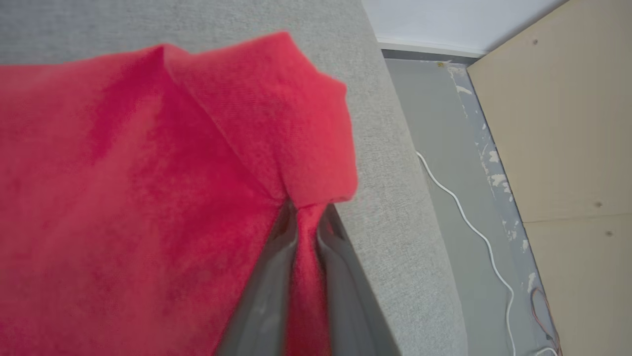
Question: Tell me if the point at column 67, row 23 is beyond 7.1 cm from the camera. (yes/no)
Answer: Yes

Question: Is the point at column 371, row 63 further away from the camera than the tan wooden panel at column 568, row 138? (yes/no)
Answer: No

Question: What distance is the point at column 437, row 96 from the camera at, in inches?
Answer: 31.5 in

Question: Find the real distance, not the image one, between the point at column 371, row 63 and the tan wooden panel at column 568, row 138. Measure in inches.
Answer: 29.8 in

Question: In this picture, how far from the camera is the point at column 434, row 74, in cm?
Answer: 82.1 cm

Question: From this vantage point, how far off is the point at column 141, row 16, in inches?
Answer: 5.4 in

